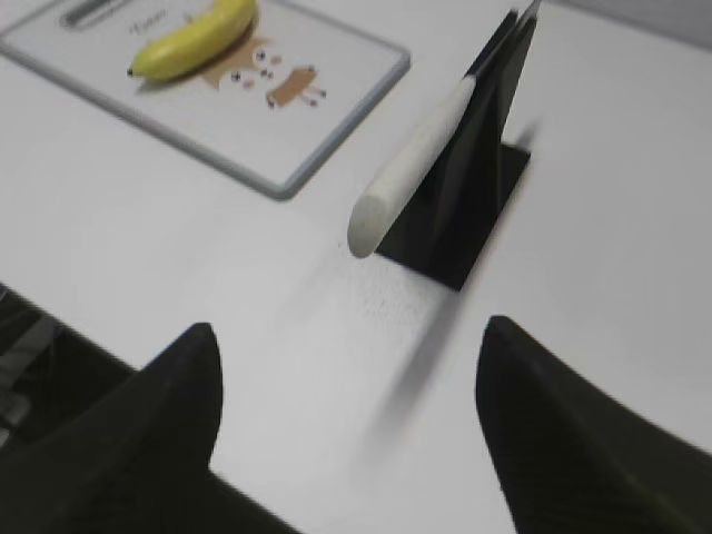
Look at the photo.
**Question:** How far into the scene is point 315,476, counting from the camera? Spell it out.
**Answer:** thirty-three centimetres

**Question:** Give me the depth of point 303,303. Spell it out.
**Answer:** thirty-nine centimetres

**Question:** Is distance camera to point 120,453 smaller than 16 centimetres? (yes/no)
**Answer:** yes

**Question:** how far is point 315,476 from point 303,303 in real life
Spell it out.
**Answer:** twelve centimetres

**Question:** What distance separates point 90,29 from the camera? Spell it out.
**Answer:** fifty-seven centimetres

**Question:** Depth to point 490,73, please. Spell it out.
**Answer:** thirty-five centimetres

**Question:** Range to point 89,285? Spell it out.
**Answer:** forty centimetres

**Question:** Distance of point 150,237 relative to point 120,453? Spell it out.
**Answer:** thirty-eight centimetres

